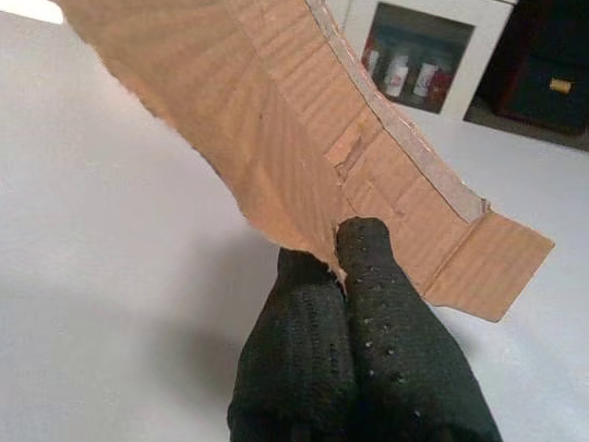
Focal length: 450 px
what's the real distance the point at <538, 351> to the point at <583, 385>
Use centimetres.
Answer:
Around 2.3 centimetres.
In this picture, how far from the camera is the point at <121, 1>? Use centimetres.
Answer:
Around 7.3 centimetres.
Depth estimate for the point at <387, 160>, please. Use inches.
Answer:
Around 6.4 inches.
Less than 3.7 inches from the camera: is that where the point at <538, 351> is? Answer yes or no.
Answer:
No.
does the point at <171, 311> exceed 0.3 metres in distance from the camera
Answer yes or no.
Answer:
No.
